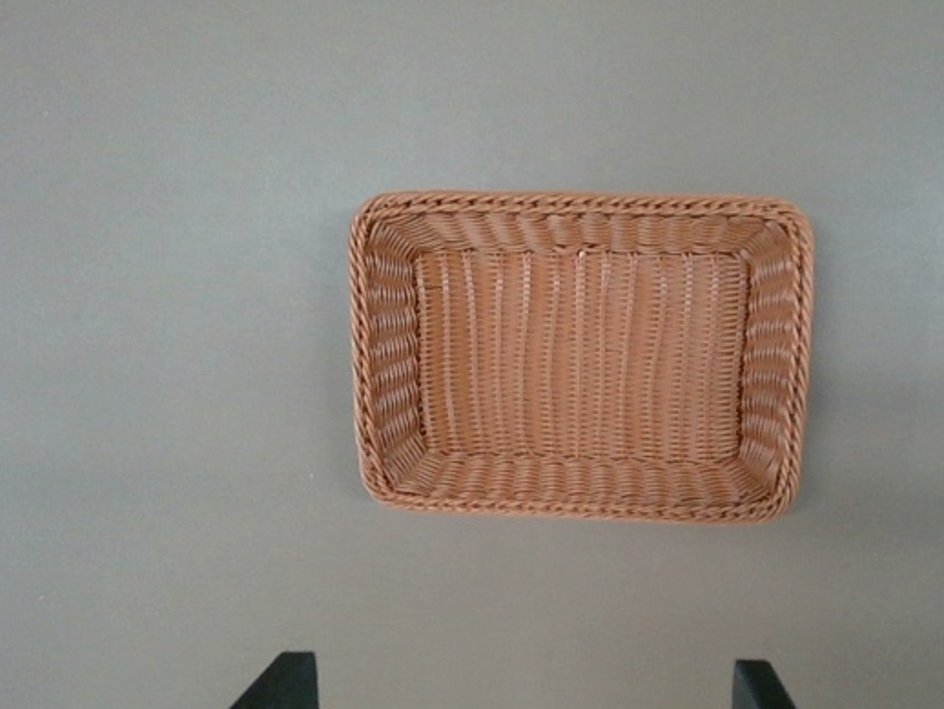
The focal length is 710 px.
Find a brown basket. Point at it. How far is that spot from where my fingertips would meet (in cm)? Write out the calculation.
Where the fingertips would meet: at (526, 697), depth ≈ 16.4 cm
Brown basket: at (584, 201), depth ≈ 51.4 cm
Forward = object depth - fingertip depth = 51.4 - 16.4 = 35.0 cm
Right of the fingertips ≈ 2.0 cm
Down from the fingertips ≈ -22.9 cm
Total distance = sqrt(forward^2 + right^2 + down^2) = sqrt(35.0^2 + 2.0^2 + (-22.9)^2) = 41.9 cm
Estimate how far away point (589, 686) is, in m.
0.645
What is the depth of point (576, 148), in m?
0.565
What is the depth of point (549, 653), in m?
0.642
